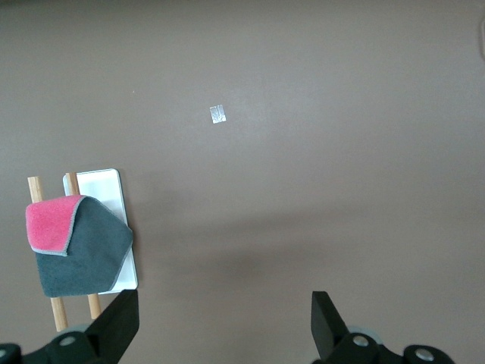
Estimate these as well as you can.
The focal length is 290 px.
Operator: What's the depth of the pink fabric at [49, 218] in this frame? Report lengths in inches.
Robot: About 16.8 inches from the camera.
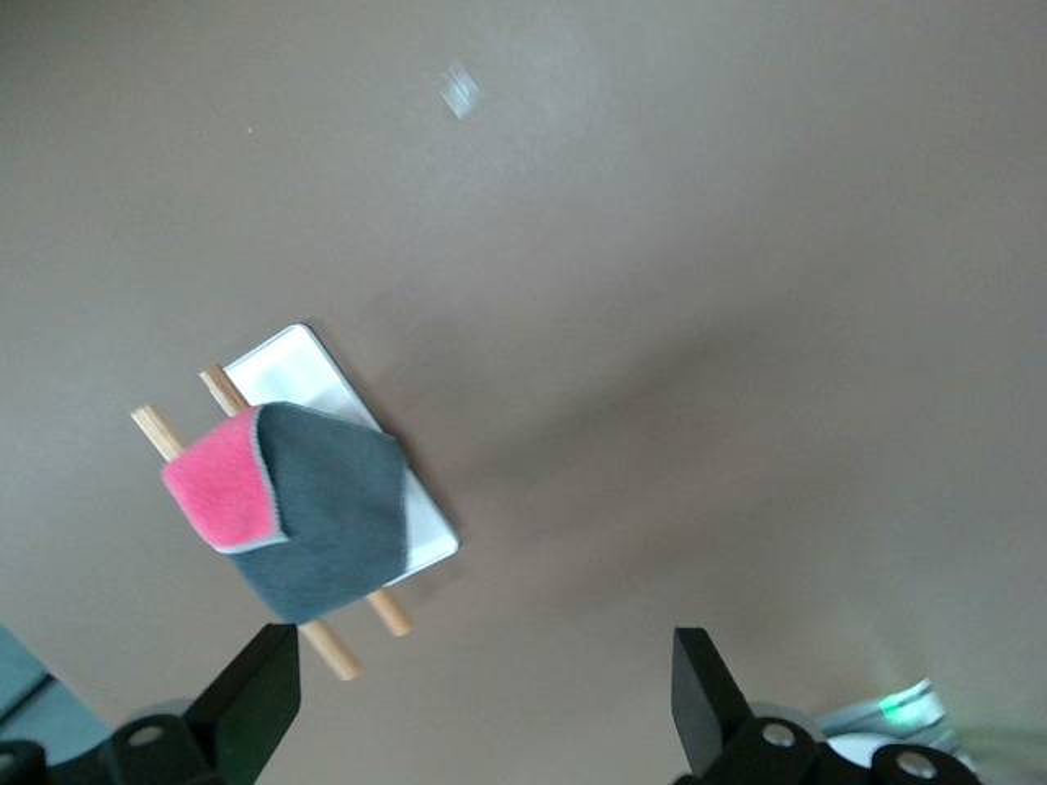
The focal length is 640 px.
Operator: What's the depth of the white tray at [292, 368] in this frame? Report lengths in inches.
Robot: About 20.7 inches from the camera.
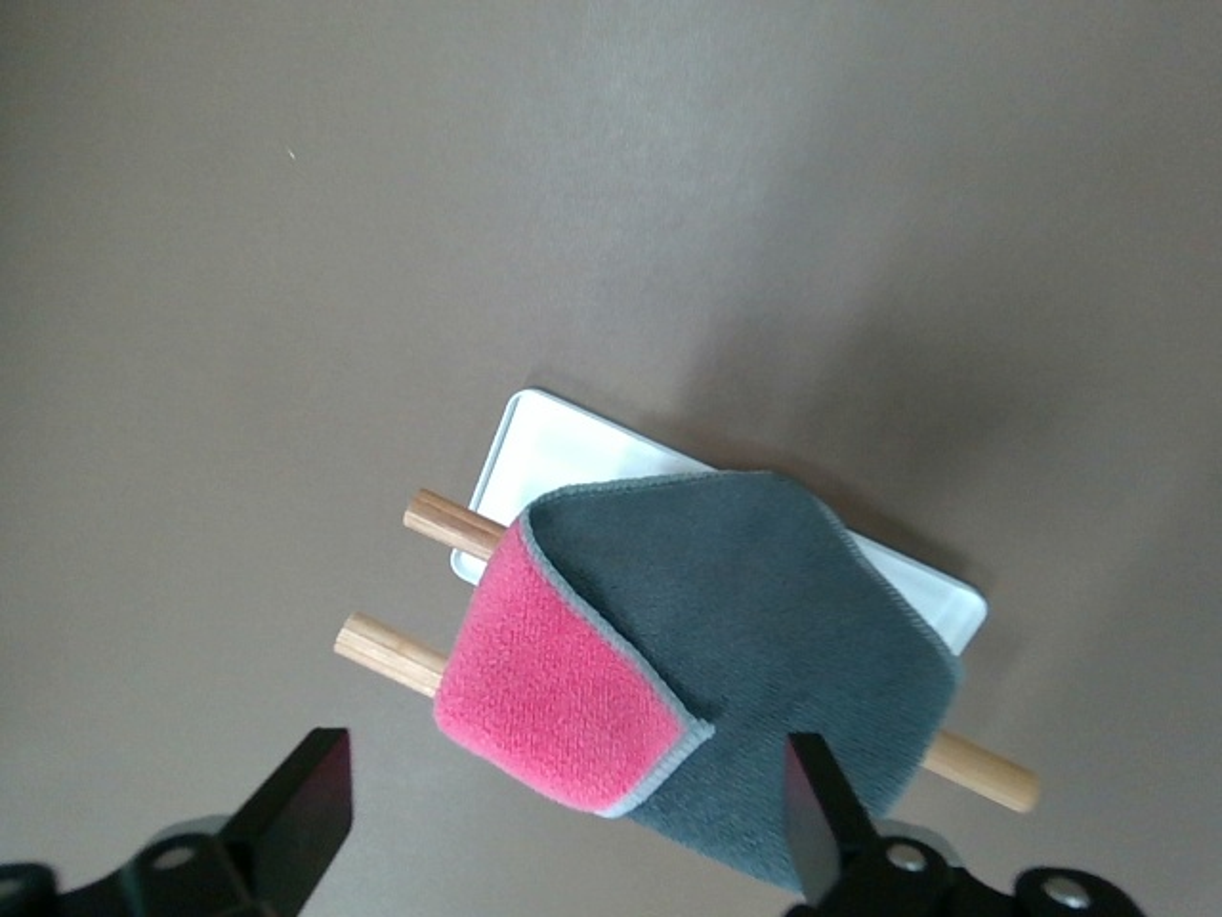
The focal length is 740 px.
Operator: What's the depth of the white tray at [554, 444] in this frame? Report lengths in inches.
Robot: About 13.8 inches from the camera.
